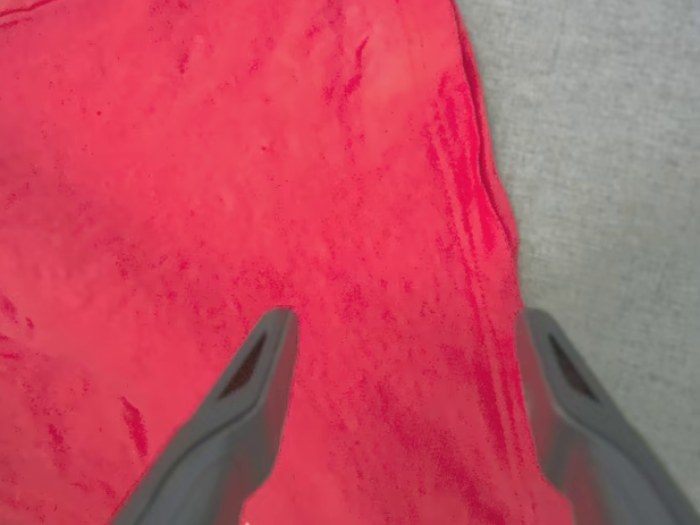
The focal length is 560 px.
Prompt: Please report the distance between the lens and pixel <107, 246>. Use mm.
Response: 200 millimeters

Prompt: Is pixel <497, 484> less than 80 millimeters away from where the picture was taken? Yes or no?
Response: No

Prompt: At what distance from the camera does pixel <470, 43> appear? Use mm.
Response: 185 millimeters

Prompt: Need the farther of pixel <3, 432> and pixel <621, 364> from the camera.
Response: Pixel <3, 432>

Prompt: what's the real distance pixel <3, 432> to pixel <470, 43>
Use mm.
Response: 231 millimeters

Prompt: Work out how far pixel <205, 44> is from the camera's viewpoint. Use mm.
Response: 207 millimeters

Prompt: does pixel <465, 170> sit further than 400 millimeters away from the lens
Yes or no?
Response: No

